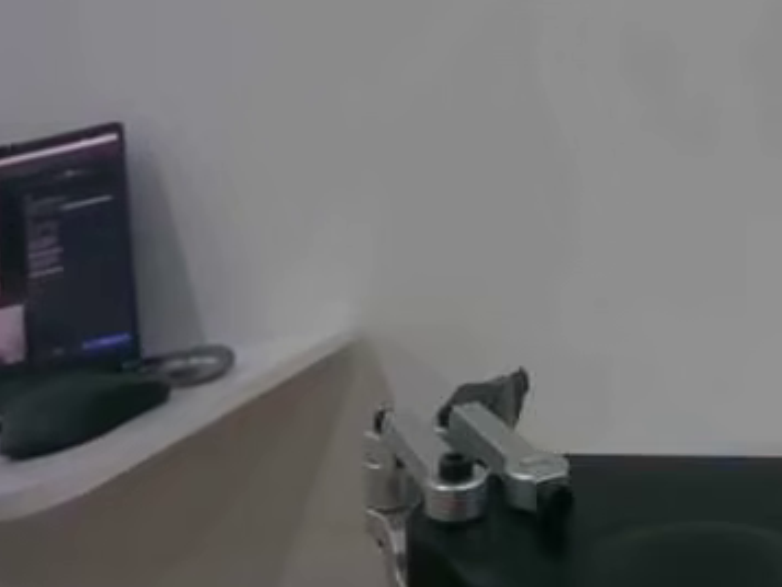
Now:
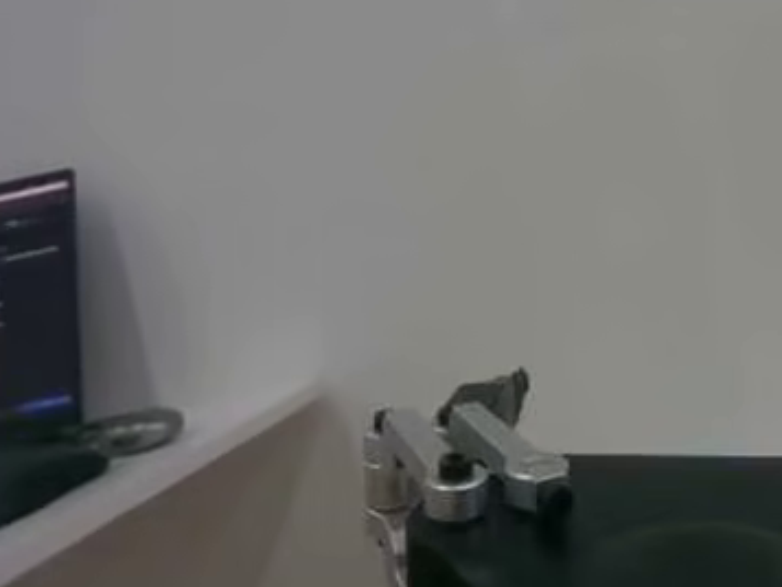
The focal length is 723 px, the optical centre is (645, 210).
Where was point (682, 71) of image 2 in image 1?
[704, 23]
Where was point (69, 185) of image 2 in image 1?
[118, 137]
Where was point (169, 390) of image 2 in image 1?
[218, 328]
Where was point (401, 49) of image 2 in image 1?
[430, 3]
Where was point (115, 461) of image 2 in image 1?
[174, 391]
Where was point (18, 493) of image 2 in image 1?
[93, 416]
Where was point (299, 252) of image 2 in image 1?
[335, 201]
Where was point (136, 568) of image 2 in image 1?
[193, 495]
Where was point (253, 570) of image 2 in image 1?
[299, 499]
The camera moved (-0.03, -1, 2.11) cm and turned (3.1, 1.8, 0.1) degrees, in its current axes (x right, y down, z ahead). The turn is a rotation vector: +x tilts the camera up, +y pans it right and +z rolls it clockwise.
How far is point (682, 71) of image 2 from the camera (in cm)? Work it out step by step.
In image 1: (704, 23)
Lens distortion: small
With the camera's turn undone = (704, 23) rotated by (-3.1, -1.8, -0.1) degrees = (680, 64)
Shift in y = 64 - 71 = -7 px, too small to triangulate
Depth by eye ≈ 67.3 cm
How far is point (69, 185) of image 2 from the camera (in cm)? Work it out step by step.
In image 1: (118, 137)
Lens distortion: too large to triangulate
Depth by eye ≈ 71.3 cm
